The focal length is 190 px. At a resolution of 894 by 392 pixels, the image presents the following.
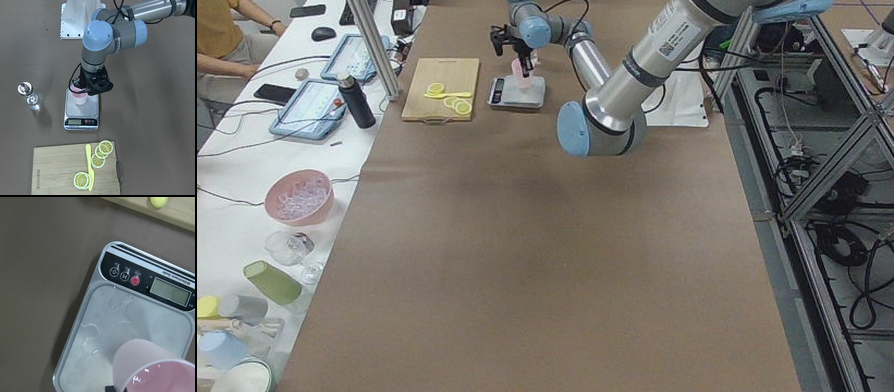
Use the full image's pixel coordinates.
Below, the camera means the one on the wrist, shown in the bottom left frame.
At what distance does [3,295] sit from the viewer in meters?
0.25

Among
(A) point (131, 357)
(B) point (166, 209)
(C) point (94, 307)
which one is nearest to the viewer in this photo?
(A) point (131, 357)

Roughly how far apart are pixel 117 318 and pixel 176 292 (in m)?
0.09

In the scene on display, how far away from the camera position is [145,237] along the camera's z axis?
261 millimetres

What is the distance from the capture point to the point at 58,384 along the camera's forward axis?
0.721ft

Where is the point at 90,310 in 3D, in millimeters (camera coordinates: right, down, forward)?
(-8, 19, 221)

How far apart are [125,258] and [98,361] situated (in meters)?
0.13

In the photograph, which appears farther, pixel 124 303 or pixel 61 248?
pixel 61 248

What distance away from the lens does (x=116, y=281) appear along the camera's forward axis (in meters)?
0.24

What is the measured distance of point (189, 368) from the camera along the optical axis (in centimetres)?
17.7

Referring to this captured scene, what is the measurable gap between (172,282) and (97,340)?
0.401 feet

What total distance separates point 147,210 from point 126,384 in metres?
0.21

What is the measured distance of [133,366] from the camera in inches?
6.28

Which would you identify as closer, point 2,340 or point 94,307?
point 94,307

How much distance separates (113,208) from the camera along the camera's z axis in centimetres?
25.6

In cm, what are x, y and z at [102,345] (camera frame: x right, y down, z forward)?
(0.7, 6.0, 22.3)

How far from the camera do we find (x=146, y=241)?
26.1 cm
